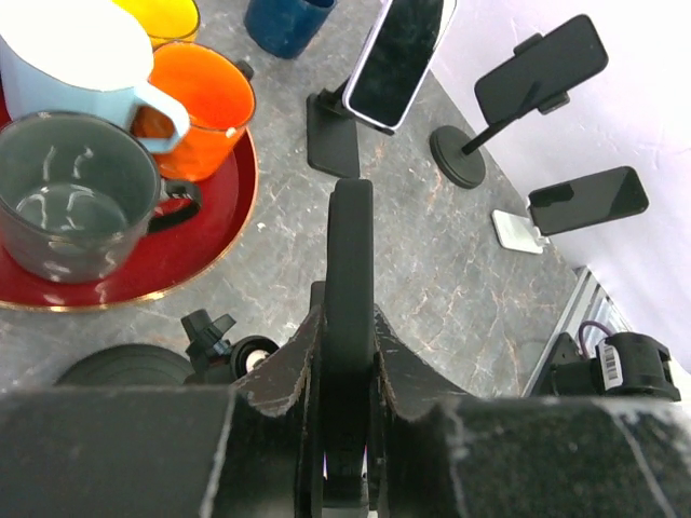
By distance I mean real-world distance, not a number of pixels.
Between the spot at pixel [579, 130] and the spot at pixel [38, 354], the distance is 77.4 cm.
The spot at pixel [427, 298] is at a depth of 51.7 cm.
The range offset of the spot at pixel [579, 130] beyond the spot at pixel [38, 354] is 41.6 cm.
The actual distance between the spot at pixel [470, 25] and the spot at pixel [184, 314] is close to 68.4 cm.
Measured from the camera, the spot at pixel [470, 25] sits behind the spot at pixel [184, 314] by 38.1 cm.
